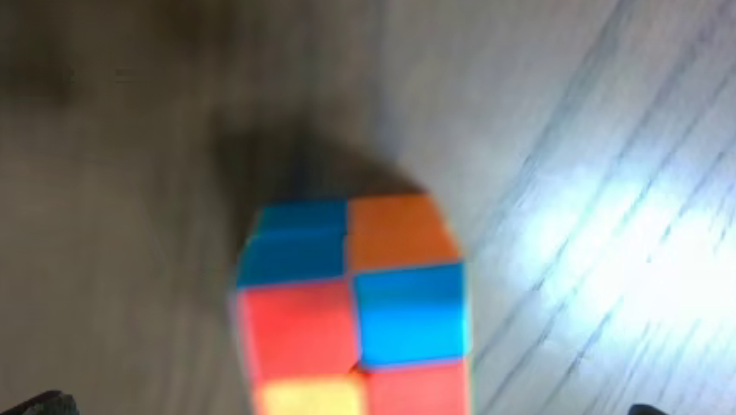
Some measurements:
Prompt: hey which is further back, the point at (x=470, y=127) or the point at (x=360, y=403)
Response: the point at (x=470, y=127)

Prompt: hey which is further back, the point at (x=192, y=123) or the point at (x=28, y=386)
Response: the point at (x=28, y=386)

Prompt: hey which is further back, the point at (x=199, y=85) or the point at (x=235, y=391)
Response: the point at (x=235, y=391)

